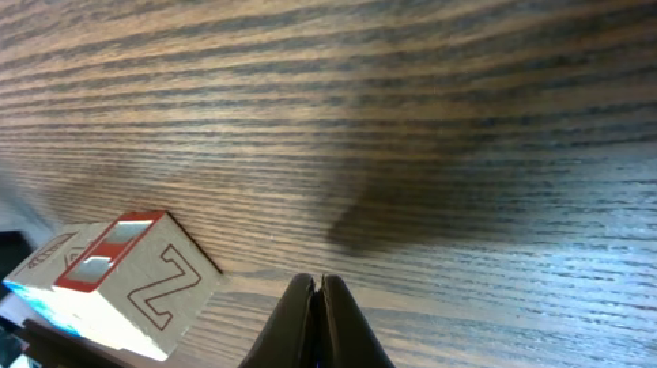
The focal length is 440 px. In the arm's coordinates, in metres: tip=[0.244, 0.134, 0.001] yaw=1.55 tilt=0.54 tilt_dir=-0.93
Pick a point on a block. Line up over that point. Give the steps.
Block: pixel (139, 281)
Spot straight below the gripper: (337, 255)
Error right in the picture ≈ -0.052 m
Error up in the picture ≈ -0.023 m
Picture right, in the arm's axes = (cos(yaw), sin(yaw)) = (cos(1.55), sin(1.55)) = (0.021, 1.000)
Picture up, in the arm's axes = (-sin(yaw), cos(yaw)) = (-1.000, 0.021)
Move = error right × picture right + error up × picture up = -0.052 × (0.021, 1.000) + (-0.023) × (-1.000, 0.021) = (0.022, -0.052) m
Goal = tip + move = (0.244, 0.134) + (0.022, -0.052) = (0.266, 0.082) m
Length of the move = √(0.022² + (-0.052)²) = 0.056 m
Lined up before the move (within 0.02 m)? 0.056 ≥ 0.02, so no
